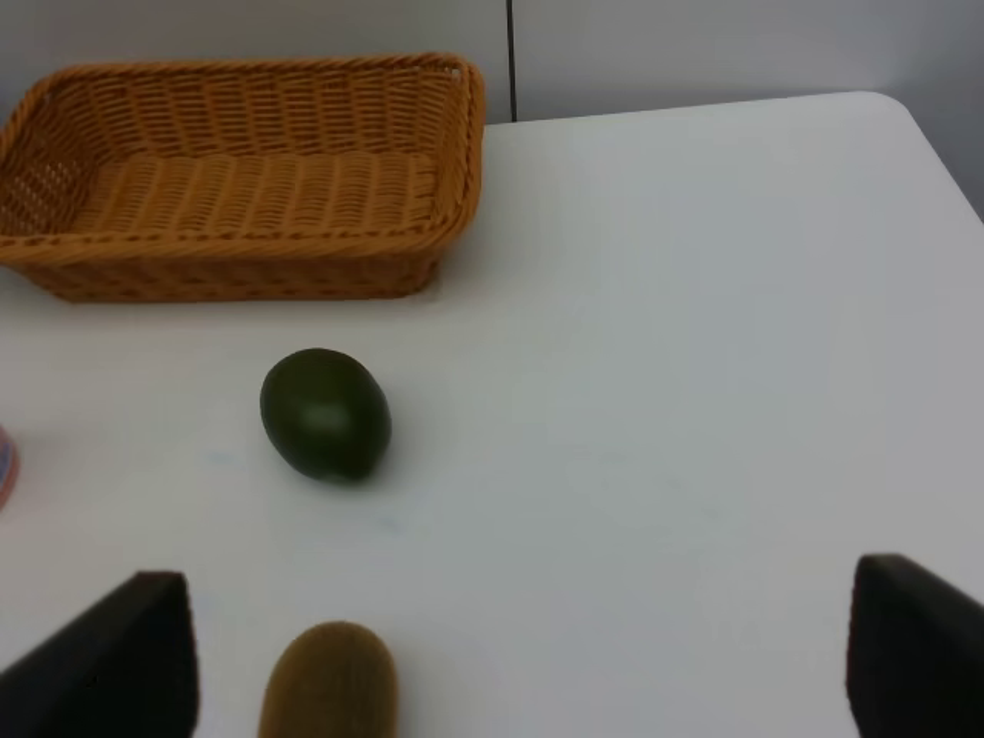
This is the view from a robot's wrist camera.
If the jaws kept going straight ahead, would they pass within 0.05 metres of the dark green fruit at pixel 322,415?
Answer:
No.
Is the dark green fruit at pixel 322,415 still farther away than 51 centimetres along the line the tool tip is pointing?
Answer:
No.
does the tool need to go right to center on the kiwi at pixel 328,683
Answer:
No.
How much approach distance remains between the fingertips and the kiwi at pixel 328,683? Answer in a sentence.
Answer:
The forward distance from the fingertips along the gripper's pointing direction to the kiwi at pixel 328,683 is 0.180 metres.
